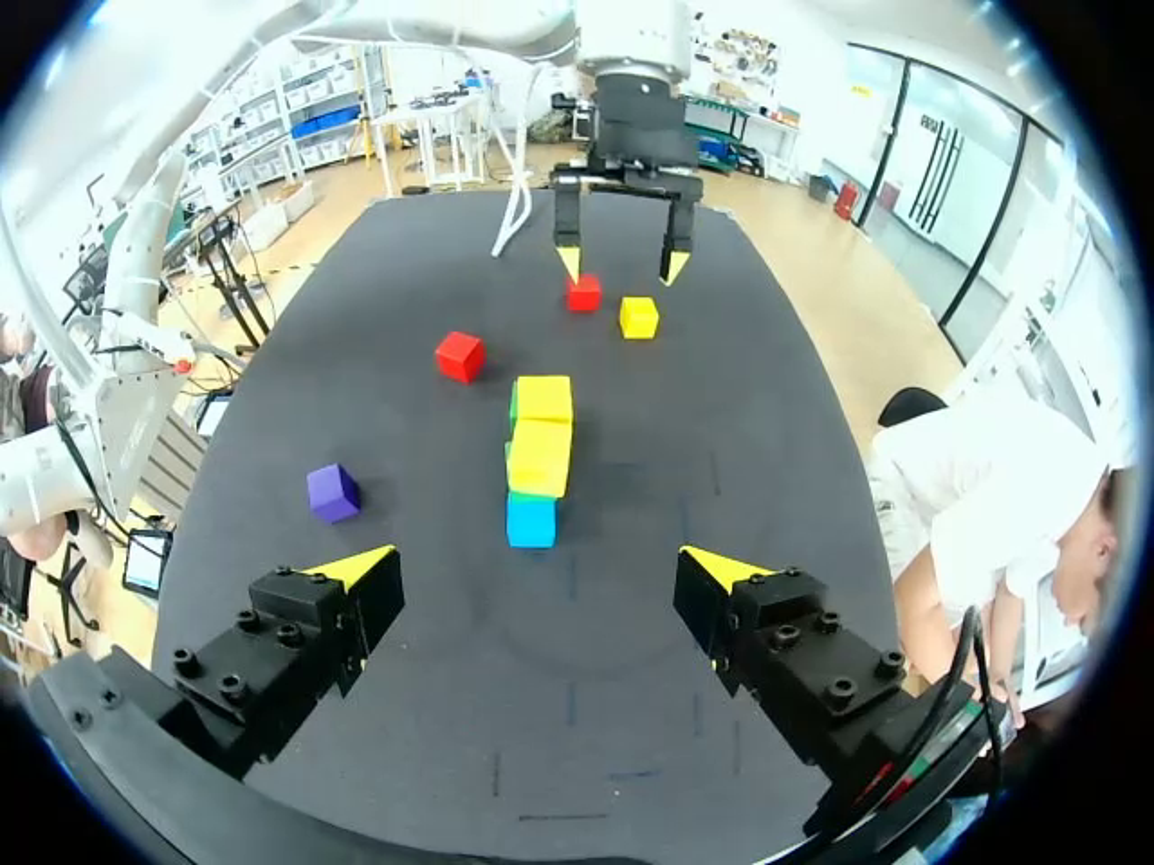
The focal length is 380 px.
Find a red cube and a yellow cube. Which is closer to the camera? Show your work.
Red cube: at (458, 352), depth ≈ 31.5 cm
Yellow cube: at (543, 442), depth ≈ 19.7 cm
Depths: 19.7 < 31.5
Answer: yellow cube
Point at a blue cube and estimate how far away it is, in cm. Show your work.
Position in the image: (531, 518)
Endpoints: (507, 519), (556, 519)
Size in the image = 556 - 507 = 49 px
True size ≈ 3.0 cm
Distance from the camera = focal length * true size / size in the image = 380 * 3.0 / 49 = 23.3 cm
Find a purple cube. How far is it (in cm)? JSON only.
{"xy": [334, 500], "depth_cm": 23.2}
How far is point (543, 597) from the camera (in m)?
0.232
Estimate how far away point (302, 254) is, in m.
1.919
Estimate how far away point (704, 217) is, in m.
0.564
